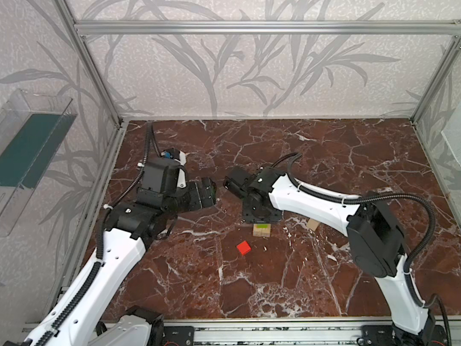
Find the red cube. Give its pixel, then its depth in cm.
(243, 247), 90.3 cm
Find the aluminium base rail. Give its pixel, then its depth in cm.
(284, 341), 76.6 cm
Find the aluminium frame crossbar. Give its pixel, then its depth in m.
(82, 27), 0.955 m
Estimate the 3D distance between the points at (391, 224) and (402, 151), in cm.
67.0
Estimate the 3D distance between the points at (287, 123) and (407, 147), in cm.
45.3
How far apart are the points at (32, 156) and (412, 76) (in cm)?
117.9
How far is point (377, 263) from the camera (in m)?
0.53
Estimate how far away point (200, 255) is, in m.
0.90
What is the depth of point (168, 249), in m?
0.91
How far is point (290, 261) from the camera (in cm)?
88.6
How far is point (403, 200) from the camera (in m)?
1.01
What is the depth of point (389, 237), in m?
0.55
